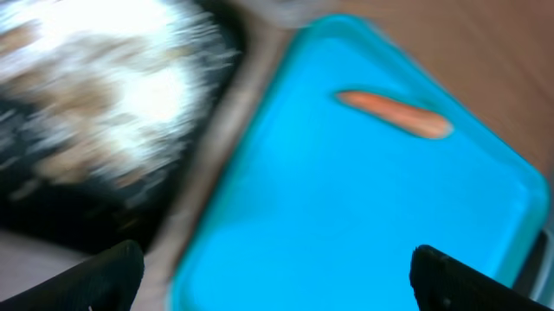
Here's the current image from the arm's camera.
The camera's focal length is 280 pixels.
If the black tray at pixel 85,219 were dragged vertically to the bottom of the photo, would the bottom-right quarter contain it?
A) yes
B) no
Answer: B)
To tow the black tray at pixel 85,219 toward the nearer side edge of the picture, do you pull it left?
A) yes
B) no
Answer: A)
